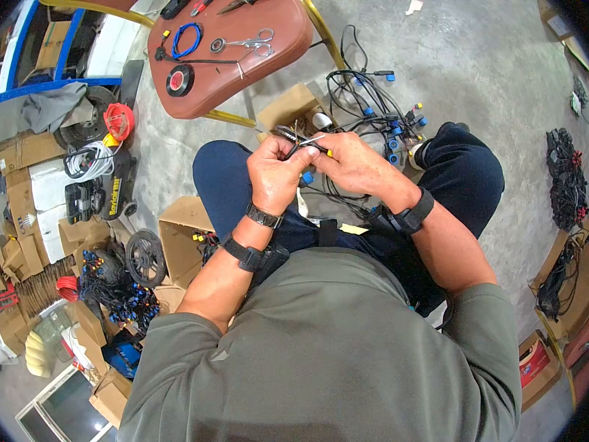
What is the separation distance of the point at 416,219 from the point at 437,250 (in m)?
0.055

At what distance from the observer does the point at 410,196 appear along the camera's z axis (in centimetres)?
26.7

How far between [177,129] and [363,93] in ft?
2.808

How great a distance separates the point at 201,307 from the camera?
0.998 feet

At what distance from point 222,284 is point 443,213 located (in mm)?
334

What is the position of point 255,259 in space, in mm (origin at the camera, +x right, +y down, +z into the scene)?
(-58, 58, 331)

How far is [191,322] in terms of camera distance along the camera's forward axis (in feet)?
0.891

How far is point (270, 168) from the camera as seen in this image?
0.978 ft

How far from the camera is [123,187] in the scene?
3.625 feet

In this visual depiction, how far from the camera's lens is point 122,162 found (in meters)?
0.989

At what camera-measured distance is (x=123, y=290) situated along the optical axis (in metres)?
1.158

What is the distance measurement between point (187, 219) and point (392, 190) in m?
0.693

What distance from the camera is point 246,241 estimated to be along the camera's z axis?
32.2cm

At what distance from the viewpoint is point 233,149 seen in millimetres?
399

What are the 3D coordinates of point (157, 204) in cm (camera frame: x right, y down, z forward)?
(-81.9, -10.1, 117.5)

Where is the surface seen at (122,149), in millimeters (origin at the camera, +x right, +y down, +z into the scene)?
(-977, -417, 970)

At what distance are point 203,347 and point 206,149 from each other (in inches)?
13.31

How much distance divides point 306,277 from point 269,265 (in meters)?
0.086
